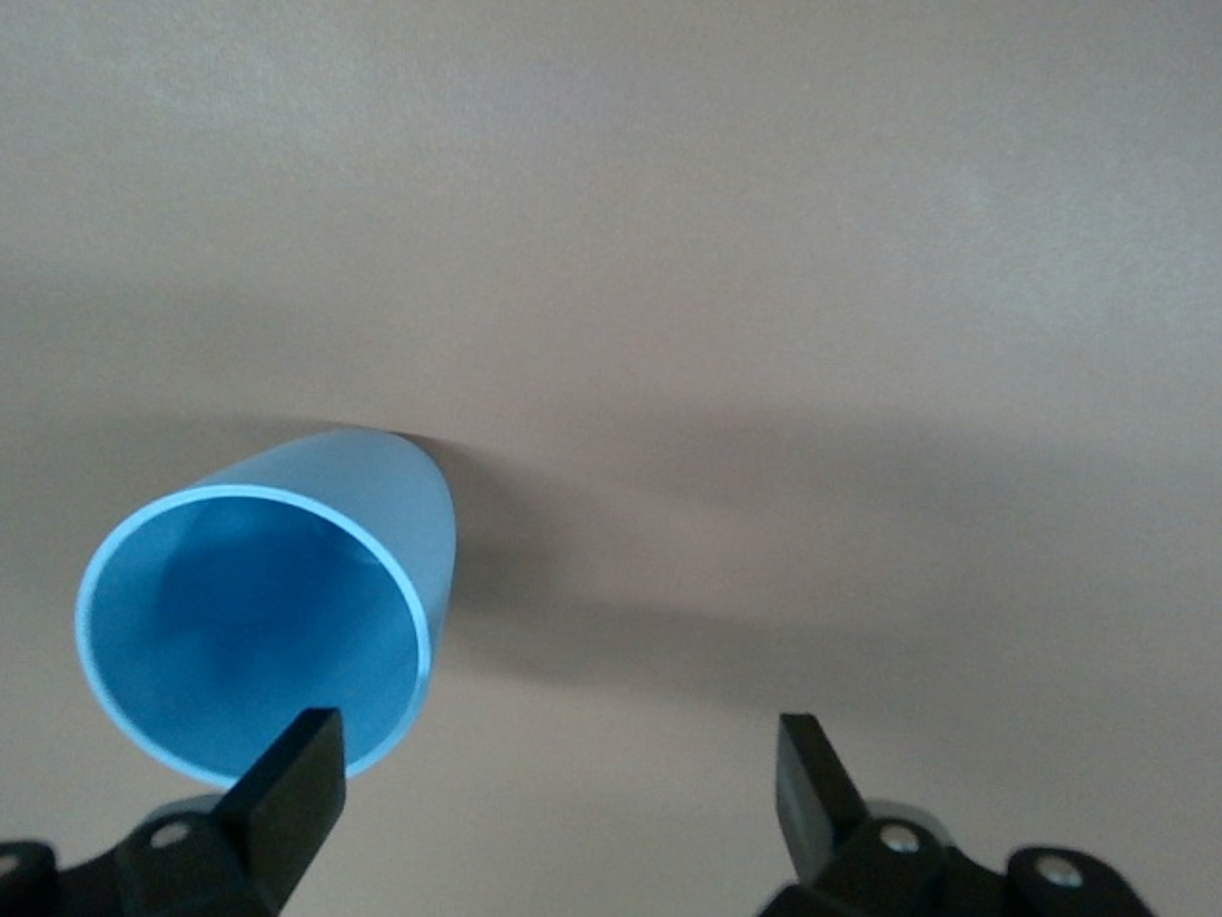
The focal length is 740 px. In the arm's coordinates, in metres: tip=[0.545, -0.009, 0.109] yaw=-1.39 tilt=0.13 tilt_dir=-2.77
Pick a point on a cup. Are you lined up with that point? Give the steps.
Cup: at (273, 591)
Where the gripper would land: (575, 552)
Offset right in the image ≈ -0.095 m
Offset up in the image ≈ 0.003 m
Image right, in the arm's axes = (cos(yaw), sin(yaw)) = (cos(-1.39), sin(-1.39)) = (0.180, -0.984)
Image up, in the arm's axes = (-sin(yaw), cos(yaw)) = (0.984, 0.180)
Move = offset right × image right + offset up × image up = -0.095 × (0.180, -0.984) + 0.003 × (0.984, 0.180) = (-0.014, 0.094) m
Target = tip + move = (0.545, -0.009) + (-0.014, 0.094) = (0.531, 0.085) m
Distance to move = √((-0.014)² + 0.094²) = 0.095 m
Lined up (within 0.02 m)? 0.095 ≥ 0.02, so no
